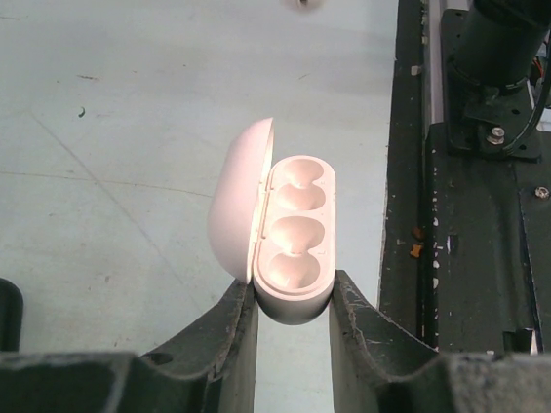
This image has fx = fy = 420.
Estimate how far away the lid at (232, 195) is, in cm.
12.4
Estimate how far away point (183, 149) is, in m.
0.322
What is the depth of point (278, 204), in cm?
14.1
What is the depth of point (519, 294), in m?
0.257
